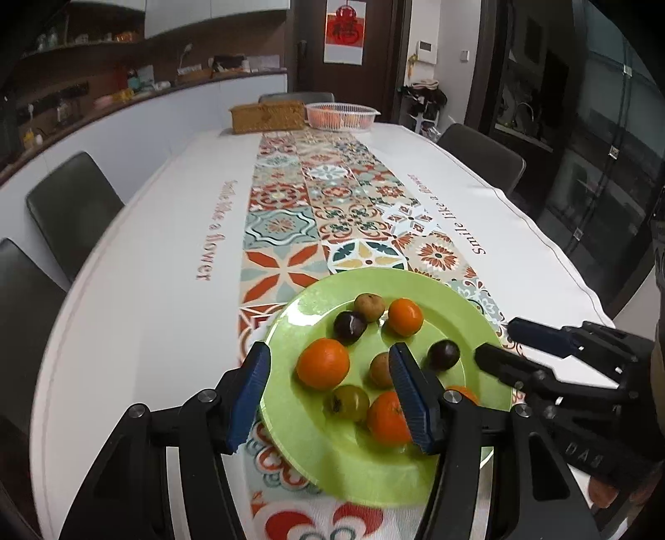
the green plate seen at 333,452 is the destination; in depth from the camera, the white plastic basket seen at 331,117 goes closer
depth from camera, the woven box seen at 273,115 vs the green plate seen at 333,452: farther
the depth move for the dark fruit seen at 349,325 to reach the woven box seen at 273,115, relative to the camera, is farther
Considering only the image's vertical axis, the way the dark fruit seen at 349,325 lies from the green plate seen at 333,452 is up.
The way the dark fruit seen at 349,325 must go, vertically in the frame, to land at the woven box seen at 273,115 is up.
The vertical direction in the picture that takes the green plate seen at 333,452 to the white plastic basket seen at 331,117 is up.
